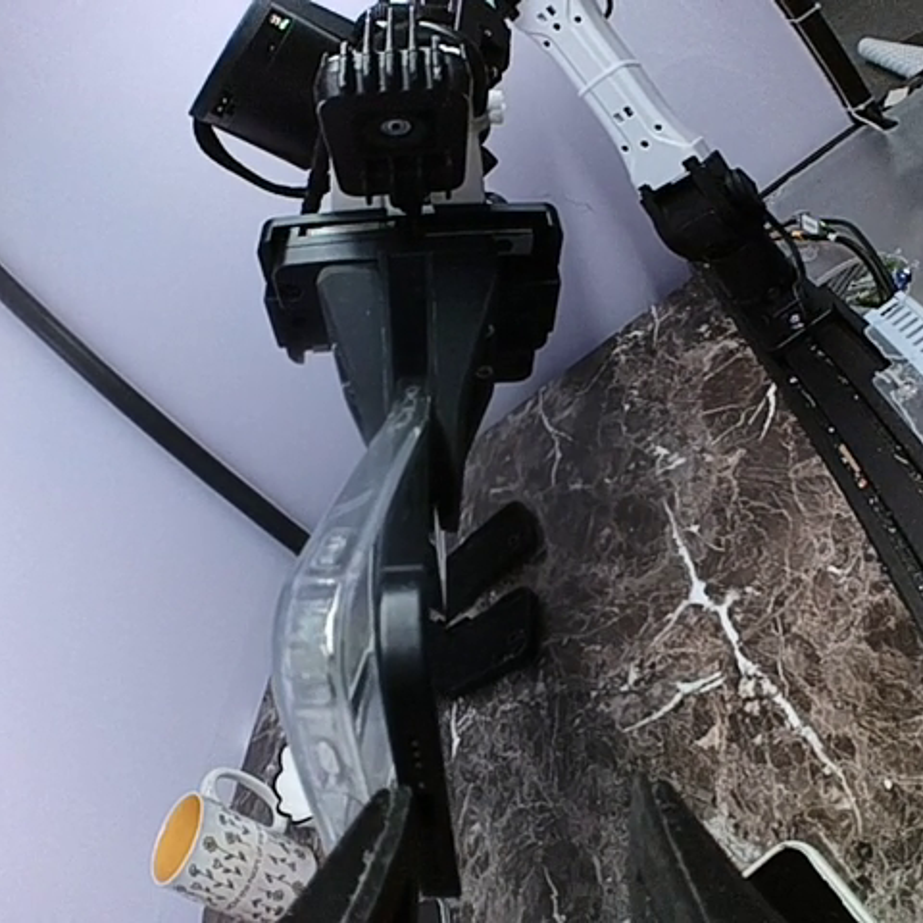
Q1. Gripper needs to face the patterned mug. What's the shift across and up/down? No need to be exact.
A1. 220 millimeters to the left, 345 millimeters down

Q2. Question for the scene: gripper goes 300 millimeters ahead in its facing direction — is the patterned mug still beyond it? Answer yes or no.
A2. no

